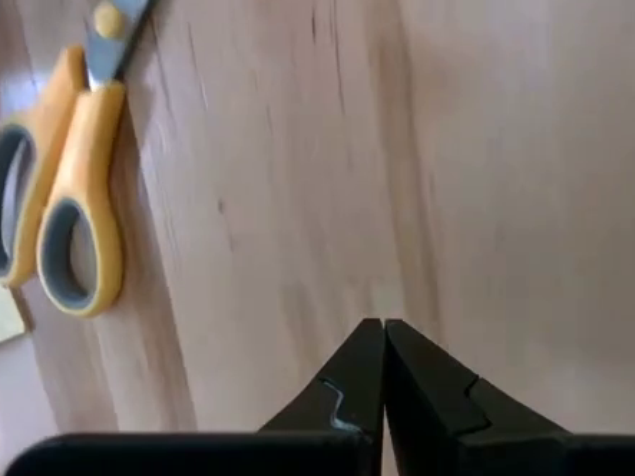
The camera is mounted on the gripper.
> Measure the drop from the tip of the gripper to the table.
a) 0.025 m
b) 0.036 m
a
